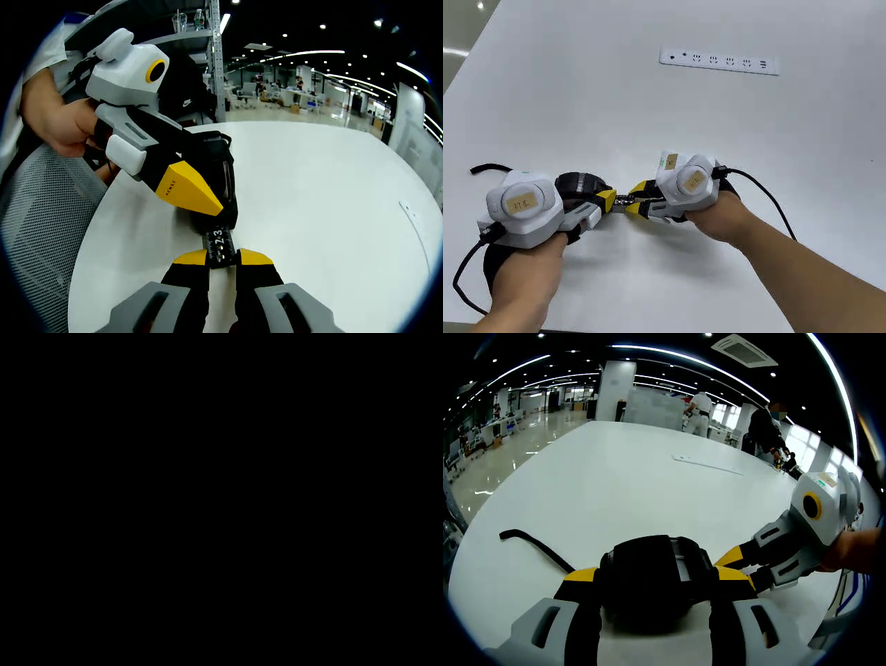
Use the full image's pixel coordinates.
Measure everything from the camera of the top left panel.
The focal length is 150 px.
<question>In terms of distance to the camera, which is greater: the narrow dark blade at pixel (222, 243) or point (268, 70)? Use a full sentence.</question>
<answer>Between point (268, 70) and the narrow dark blade at pixel (222, 243), the one that lies farther from the camera is point (268, 70).</answer>
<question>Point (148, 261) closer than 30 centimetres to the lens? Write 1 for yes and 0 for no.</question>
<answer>1</answer>
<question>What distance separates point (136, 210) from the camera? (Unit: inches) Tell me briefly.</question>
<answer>Point (136, 210) is at a depth of 7.3 inches.</answer>
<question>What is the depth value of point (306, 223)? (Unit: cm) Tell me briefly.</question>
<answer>The distance from the camera to point (306, 223) is 15.4 centimetres.</answer>
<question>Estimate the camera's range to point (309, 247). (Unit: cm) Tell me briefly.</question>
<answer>Point (309, 247) has a depth from the camera of 12.7 centimetres.</answer>
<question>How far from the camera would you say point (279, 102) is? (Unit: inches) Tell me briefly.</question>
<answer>Point (279, 102) appears at a camera distance of 163.0 inches.</answer>
